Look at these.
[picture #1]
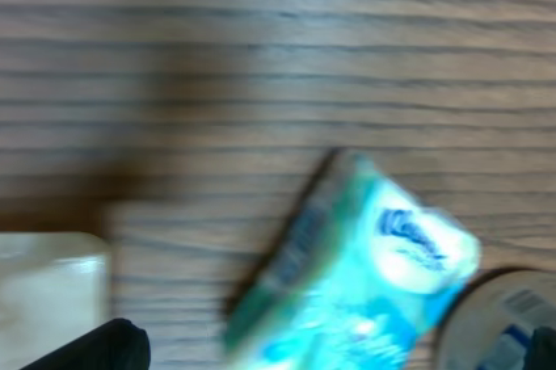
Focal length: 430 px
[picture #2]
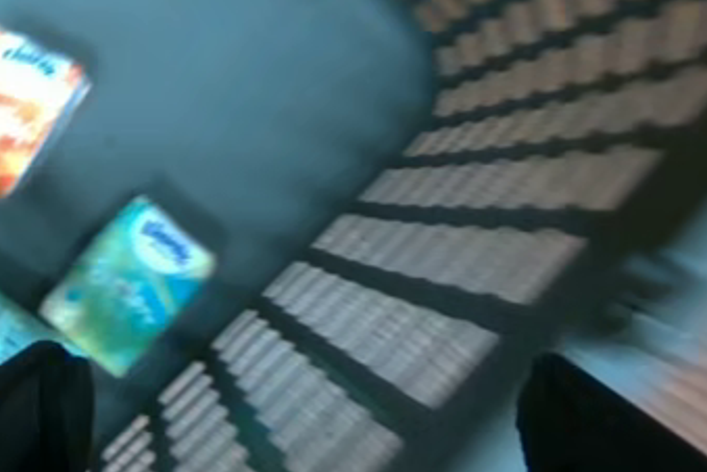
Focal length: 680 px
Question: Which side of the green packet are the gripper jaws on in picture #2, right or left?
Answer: right

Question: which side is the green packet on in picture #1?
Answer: right

